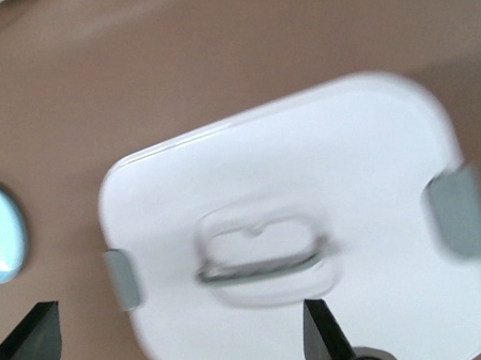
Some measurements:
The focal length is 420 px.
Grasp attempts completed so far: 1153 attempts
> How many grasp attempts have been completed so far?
So far, 1153 grasp attempts have been completed.
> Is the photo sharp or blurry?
The photo is rather blurry, with soft edges throughout.
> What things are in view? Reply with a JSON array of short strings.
["white lid with a handle", "grey side clips", "light blue rounded object", "brown surface", "black gripper fingers"]
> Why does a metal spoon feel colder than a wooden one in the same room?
Metal conducts heat away from your hand faster than wood does.
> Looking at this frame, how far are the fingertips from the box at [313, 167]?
20.2 cm.
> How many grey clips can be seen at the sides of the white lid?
Two clips
